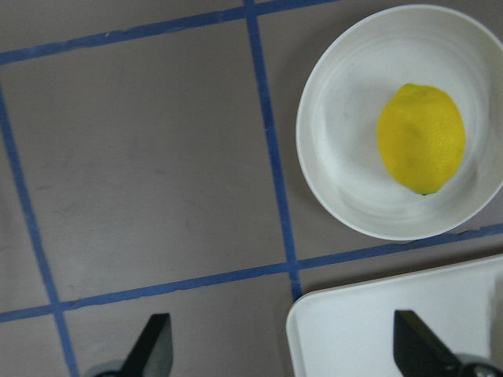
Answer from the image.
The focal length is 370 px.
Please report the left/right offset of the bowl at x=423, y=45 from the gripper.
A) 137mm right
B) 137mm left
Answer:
A
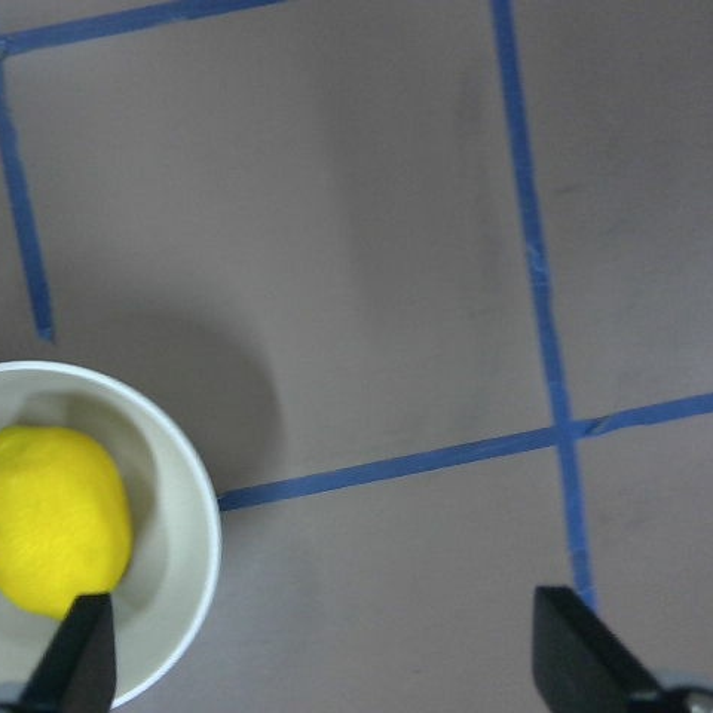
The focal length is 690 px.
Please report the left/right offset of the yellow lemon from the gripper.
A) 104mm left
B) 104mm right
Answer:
A
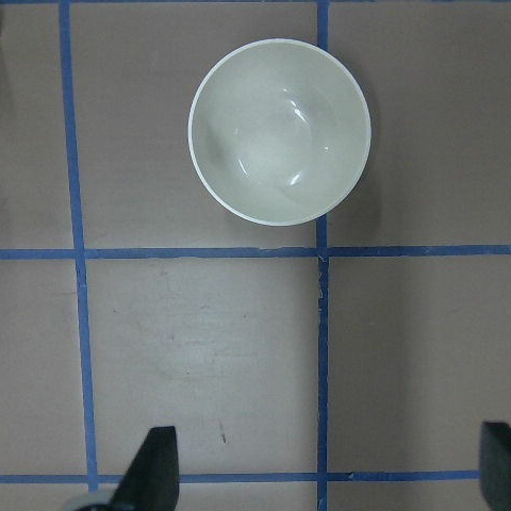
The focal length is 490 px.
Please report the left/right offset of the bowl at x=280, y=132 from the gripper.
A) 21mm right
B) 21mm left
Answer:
B
